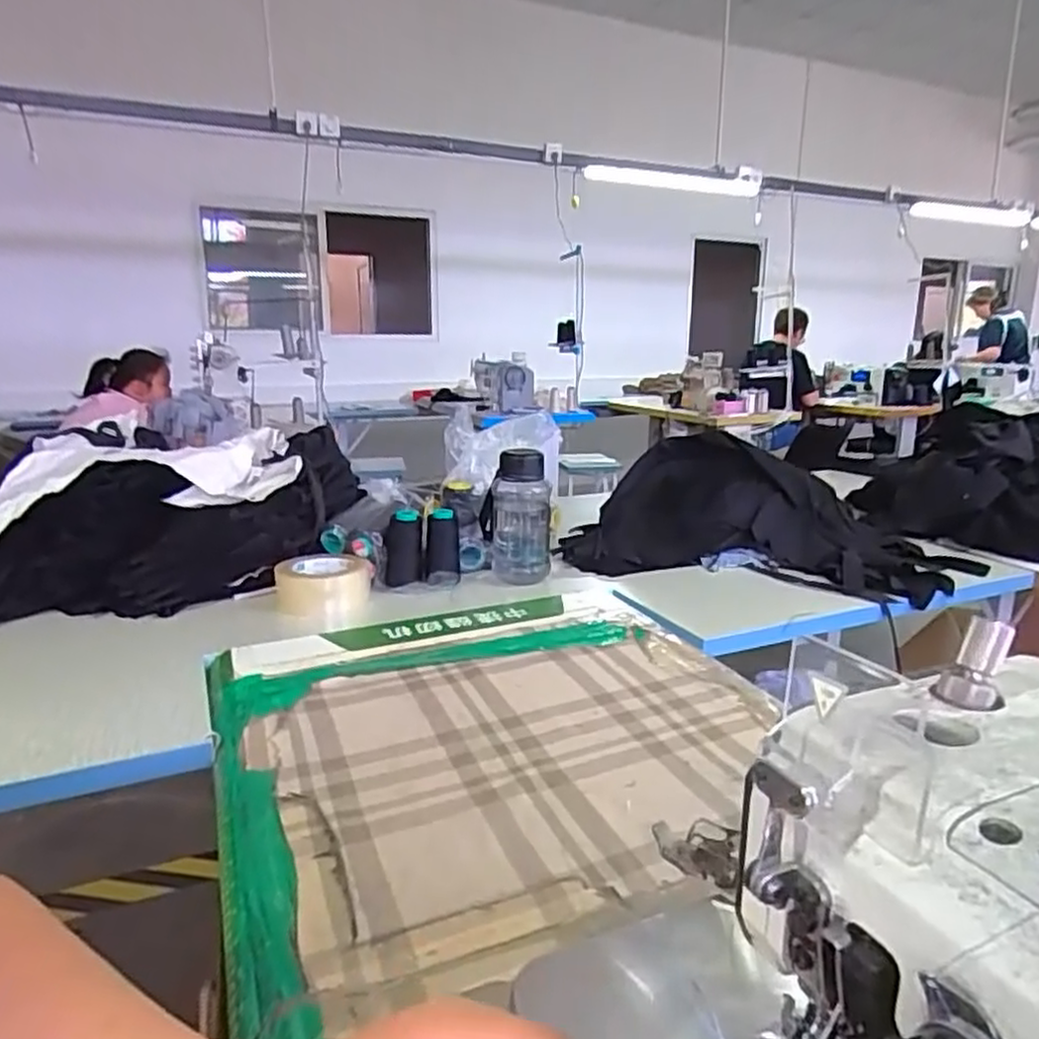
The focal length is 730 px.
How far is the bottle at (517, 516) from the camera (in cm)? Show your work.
Endpoints: (521, 448), (521, 586)
Real size: about 20.9 cm
Size in the image = 586 - 448 = 138 px
Depth = focal length * real size / size in the image = 730 * 20.9 / 138 = 110.6 cm
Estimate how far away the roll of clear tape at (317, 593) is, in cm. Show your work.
Endpoints: (275, 589), (371, 589)
Real size: about 13.3 cm
Size in the image = 371 - 275 = 96 px
Depth = focal length * real size / size in the image = 730 * 13.3 / 96 = 101.1 cm
